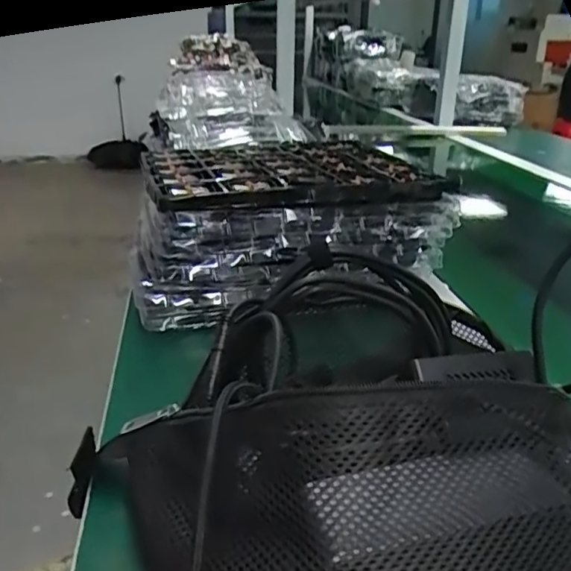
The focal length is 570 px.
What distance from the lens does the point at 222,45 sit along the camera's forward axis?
179.0cm

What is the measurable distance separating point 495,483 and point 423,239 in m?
0.318

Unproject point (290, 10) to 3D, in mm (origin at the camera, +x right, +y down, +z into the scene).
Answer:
(12, -691, 1446)

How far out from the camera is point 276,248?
19.85 inches

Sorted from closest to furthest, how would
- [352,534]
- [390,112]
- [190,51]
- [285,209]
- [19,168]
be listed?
[352,534] → [285,209] → [190,51] → [390,112] → [19,168]

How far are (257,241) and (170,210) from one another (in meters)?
0.081

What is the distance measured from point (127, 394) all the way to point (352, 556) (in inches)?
13.79

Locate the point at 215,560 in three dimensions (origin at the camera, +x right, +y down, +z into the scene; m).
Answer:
(-0.032, 0.127, 0.265)

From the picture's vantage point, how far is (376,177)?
55.5cm

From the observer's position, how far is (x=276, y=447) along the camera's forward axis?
271mm

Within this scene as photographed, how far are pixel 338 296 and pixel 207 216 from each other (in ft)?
0.456

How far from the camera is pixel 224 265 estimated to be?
49.4 cm

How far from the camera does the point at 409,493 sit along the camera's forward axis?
0.256 meters

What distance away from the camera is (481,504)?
0.263 meters

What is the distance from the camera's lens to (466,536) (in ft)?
0.841

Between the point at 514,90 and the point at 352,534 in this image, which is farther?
the point at 514,90

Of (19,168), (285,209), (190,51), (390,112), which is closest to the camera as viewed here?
(285,209)

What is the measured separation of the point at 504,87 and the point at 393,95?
0.377 metres

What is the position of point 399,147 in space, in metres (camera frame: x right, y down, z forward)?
(0.324, -0.392, 1.630)

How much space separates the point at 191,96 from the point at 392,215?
0.772m

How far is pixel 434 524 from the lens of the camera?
0.255 m

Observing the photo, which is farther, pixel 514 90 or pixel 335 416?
pixel 514 90

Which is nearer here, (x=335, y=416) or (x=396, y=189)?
(x=335, y=416)
